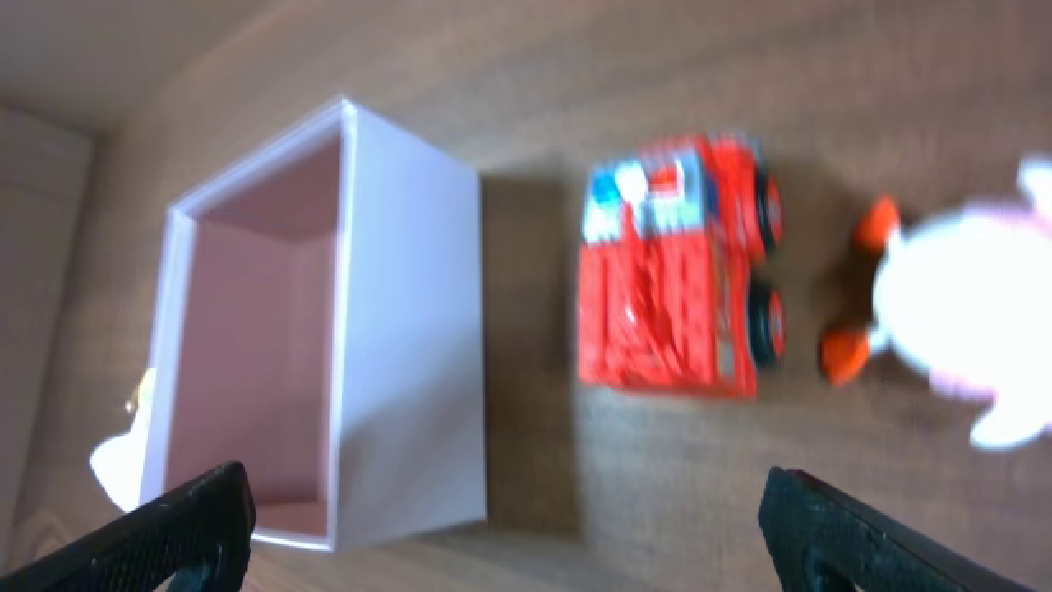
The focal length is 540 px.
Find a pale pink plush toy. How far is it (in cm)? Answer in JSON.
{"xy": [962, 286], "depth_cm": 14.1}
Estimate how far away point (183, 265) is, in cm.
33.6
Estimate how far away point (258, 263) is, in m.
0.38
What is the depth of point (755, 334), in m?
0.18
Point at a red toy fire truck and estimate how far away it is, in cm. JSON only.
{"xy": [681, 321], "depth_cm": 15.8}
